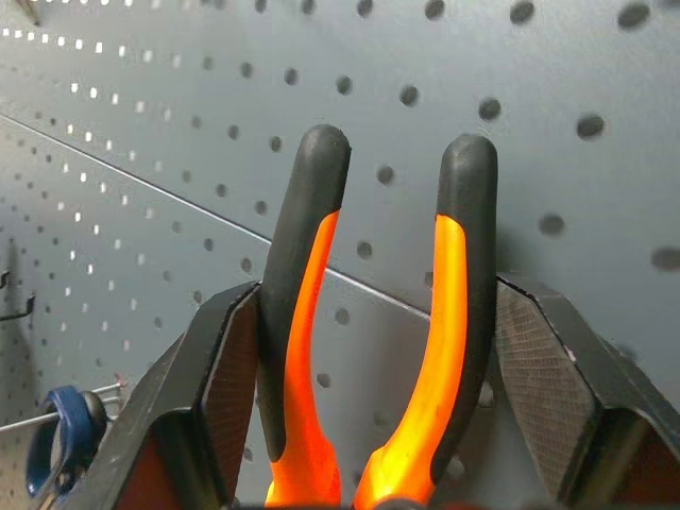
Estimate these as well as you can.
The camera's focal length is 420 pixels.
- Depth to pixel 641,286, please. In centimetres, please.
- About 9.4 centimetres
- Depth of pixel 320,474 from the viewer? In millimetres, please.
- About 91 millimetres
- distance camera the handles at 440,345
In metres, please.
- About 0.085 metres
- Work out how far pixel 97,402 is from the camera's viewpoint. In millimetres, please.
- About 192 millimetres
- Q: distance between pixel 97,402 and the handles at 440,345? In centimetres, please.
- About 17.7 centimetres
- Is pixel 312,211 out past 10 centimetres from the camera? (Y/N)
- N
